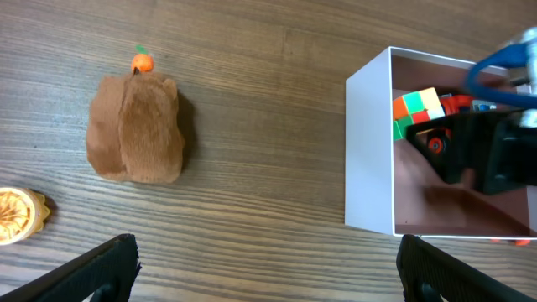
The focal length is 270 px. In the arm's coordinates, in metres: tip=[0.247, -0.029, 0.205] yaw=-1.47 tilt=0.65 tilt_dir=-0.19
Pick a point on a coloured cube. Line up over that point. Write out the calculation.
Coloured cube: at (413, 100)
Going straight down, the gripper lands at: (226, 211)
Offset right in the image ≈ 0.198 m
Offset up in the image ≈ 0.126 m
Image right, in the arm's axes = (cos(yaw), sin(yaw)) = (cos(-1.47), sin(-1.47)) = (0.101, -0.995)
Image up, in the arm's axes = (-sin(yaw), cos(yaw)) = (0.995, 0.101)
Move = offset right · image right + offset up · image up = 0.198 · (0.101, -0.995) + 0.126 · (0.995, 0.101) = (0.145, -0.184) m
New position = tip + move = (0.247, -0.029) + (0.145, -0.184) = (0.392, -0.213) m
Length of the move = √(0.145² + (-0.184)²) = 0.234 m
Already lined up (within 0.02 m)? 0.234 ≥ 0.02, so no
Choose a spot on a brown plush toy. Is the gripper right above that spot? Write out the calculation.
Brown plush toy: at (135, 142)
Going straight down, the gripper lands at: (226, 211)
Offset right in the image ≈ -0.080 m
Offset up in the image ≈ 0.059 m
Image right, in the arm's axes = (cos(yaw), sin(yaw)) = (cos(-1.47), sin(-1.47)) = (0.101, -0.995)
Image up, in the arm's axes = (-sin(yaw), cos(yaw)) = (0.995, 0.101)
Move = offset right · image right + offset up · image up = -0.080 · (0.101, -0.995) + 0.059 · (0.995, 0.101) = (0.051, 0.086) m
New position = tip + move = (0.247, -0.029) + (0.051, 0.086) = (0.298, 0.057) m
Length of the move = √(0.051² + 0.086²) = 0.100 m
Lined up (within 0.02 m)? 0.100 ≥ 0.02, so no
